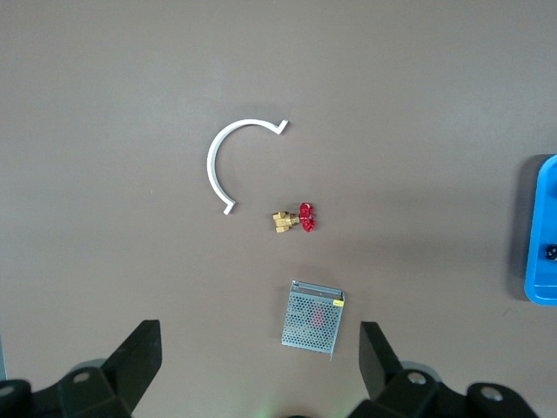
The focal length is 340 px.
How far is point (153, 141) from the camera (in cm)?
62.9
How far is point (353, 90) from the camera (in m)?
0.580
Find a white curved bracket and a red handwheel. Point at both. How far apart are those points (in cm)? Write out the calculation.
White curved bracket: pixel (211, 157), depth ≈ 60.5 cm
Red handwheel: pixel (306, 209), depth ≈ 58.8 cm
Difference in the image plane ≈ 19.3 cm
Depth difference = 60.5 - 58.8 = 1.7 cm
Total distance = √(difference in the image plane² + depth difference²) = √(19.3² + 1.7²) = 19.4 cm
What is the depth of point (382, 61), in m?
0.568
